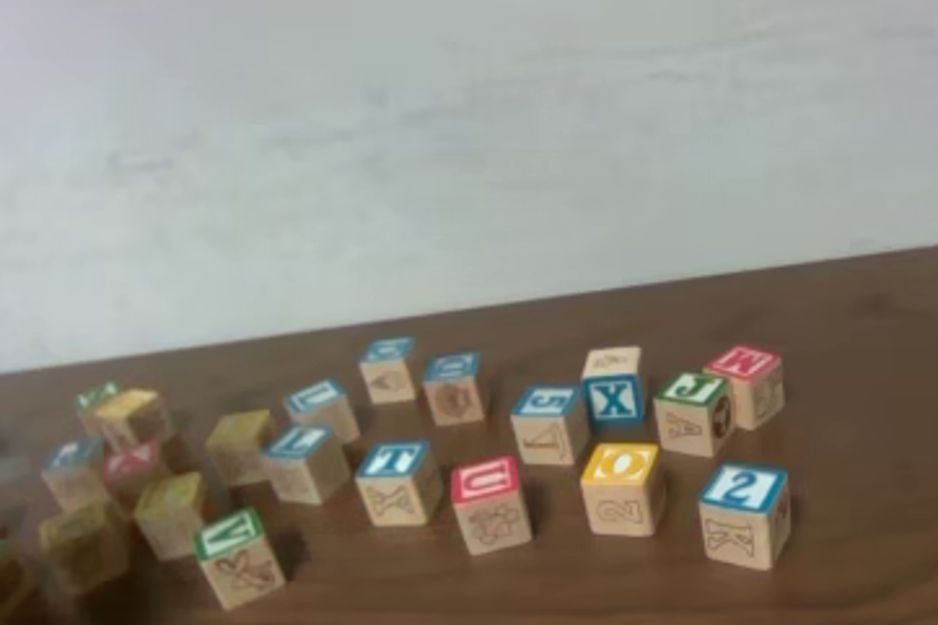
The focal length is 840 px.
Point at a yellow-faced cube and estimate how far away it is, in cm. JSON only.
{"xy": [242, 436], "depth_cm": 46.6}
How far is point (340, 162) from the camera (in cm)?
58.9
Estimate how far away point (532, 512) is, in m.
0.410
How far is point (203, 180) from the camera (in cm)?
60.4
